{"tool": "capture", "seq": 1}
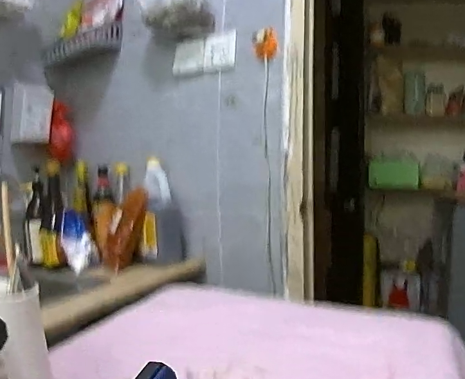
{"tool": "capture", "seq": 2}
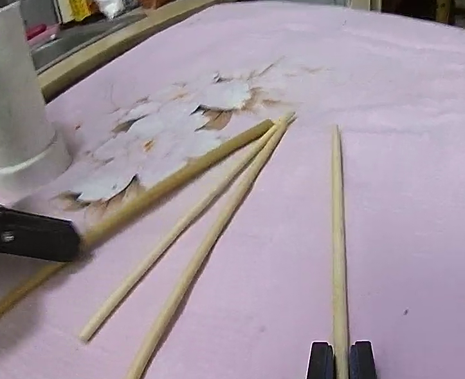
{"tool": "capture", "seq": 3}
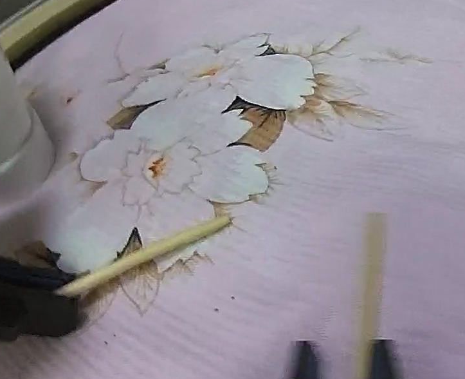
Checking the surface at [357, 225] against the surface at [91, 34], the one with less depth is the surface at [357, 225].
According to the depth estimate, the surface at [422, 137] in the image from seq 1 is 6.3 feet from the camera.
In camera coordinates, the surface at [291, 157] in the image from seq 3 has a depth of 0.6 feet.
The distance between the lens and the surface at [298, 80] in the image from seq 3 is 0.7 feet.
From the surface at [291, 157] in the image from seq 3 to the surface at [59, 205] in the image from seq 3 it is 0.4 feet.
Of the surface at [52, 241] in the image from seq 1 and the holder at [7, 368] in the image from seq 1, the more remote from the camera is the surface at [52, 241] in the image from seq 1.
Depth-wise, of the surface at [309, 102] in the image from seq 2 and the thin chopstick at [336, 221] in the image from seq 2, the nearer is the thin chopstick at [336, 221] in the image from seq 2.
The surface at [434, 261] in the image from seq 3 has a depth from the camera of 0.4 feet.
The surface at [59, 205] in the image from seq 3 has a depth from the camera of 0.6 feet.
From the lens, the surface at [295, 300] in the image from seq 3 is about 0.4 feet away.
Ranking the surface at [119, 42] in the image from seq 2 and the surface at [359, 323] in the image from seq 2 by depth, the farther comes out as the surface at [119, 42] in the image from seq 2.
